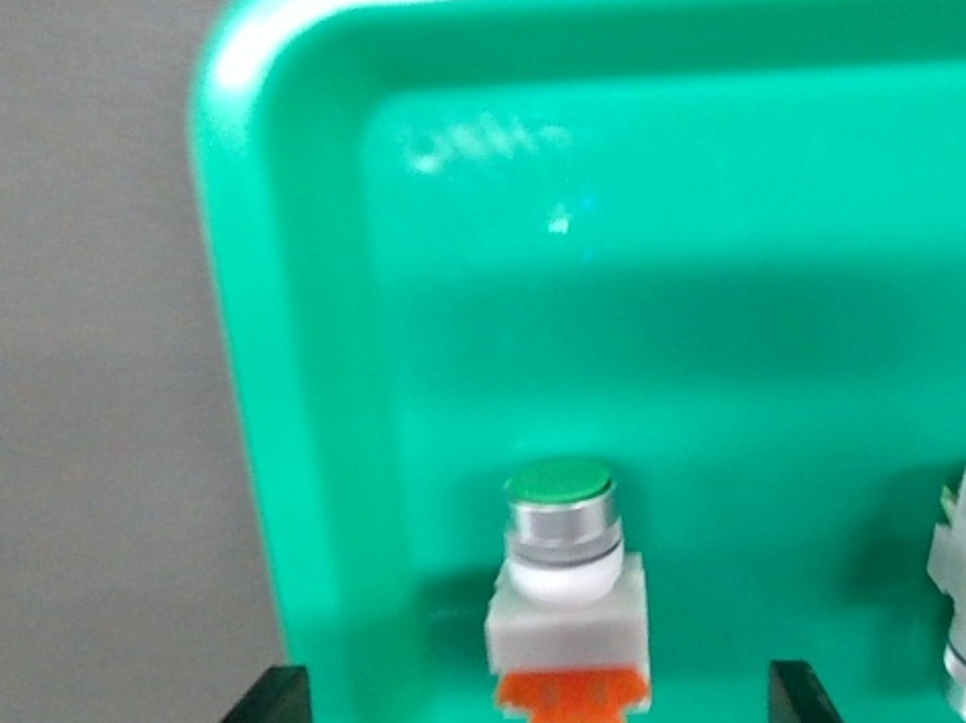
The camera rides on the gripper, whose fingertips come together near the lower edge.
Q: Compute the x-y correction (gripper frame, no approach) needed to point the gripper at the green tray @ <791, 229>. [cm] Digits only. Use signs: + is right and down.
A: (5.6, -10.4)
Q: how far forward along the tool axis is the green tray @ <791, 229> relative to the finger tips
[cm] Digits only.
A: 2.7
